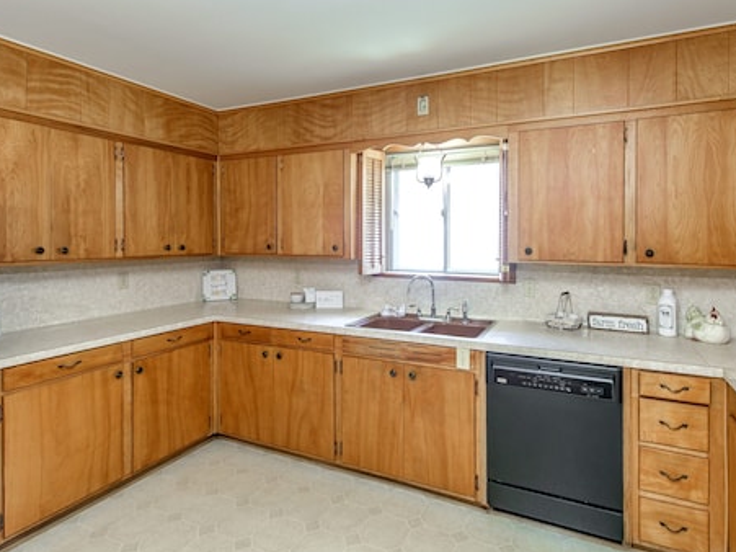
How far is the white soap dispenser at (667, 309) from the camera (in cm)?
250.0
